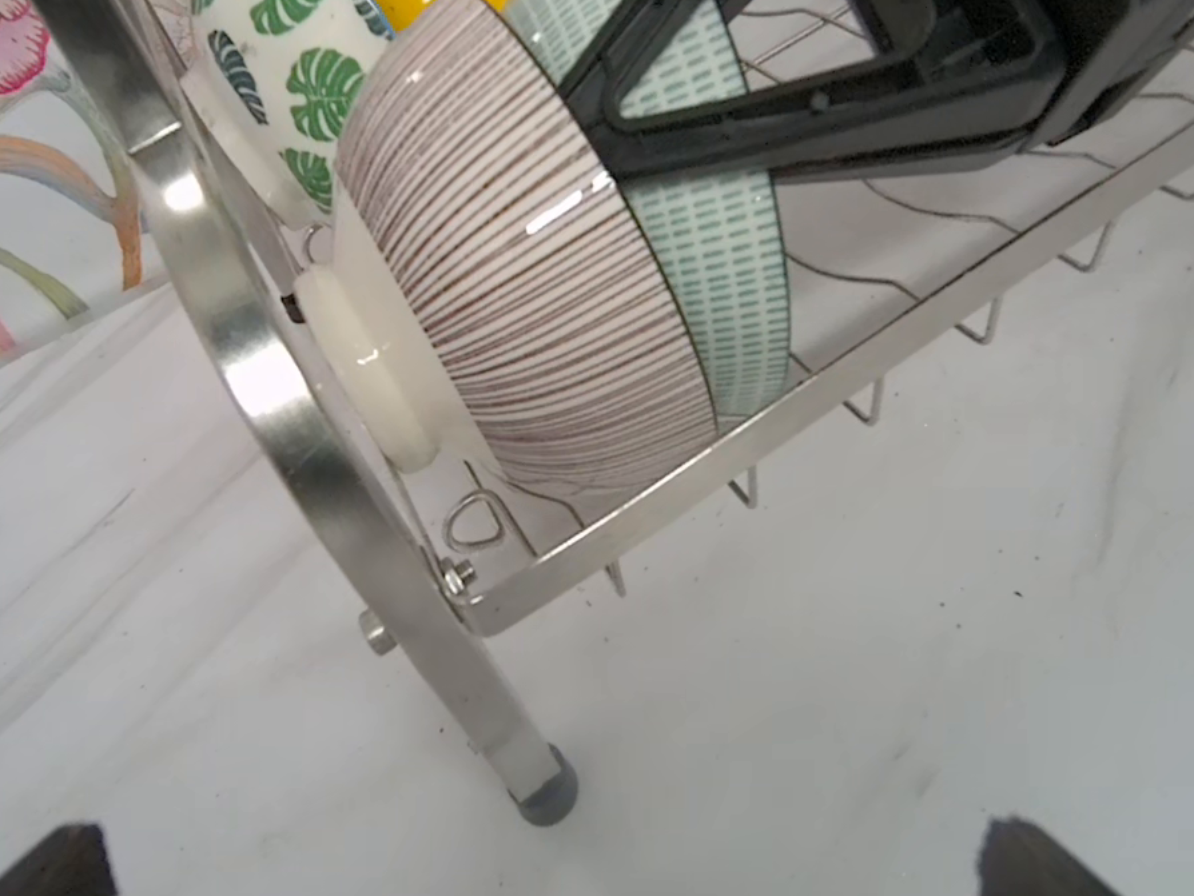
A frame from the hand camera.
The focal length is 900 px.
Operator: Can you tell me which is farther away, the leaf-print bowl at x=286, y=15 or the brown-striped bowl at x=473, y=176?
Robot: The leaf-print bowl.
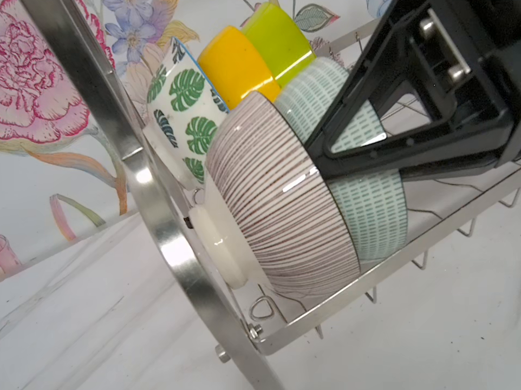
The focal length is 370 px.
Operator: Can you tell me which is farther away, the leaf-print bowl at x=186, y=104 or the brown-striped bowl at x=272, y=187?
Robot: The leaf-print bowl.
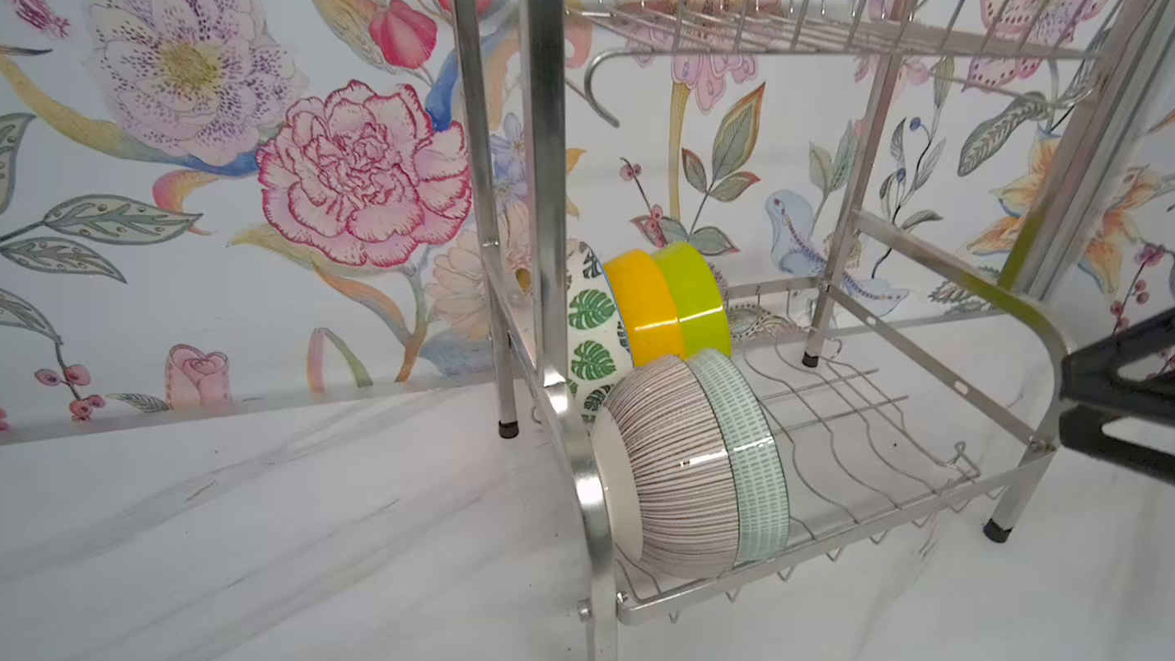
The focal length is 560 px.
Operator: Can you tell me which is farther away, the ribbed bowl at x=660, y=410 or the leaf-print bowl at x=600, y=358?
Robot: The leaf-print bowl.
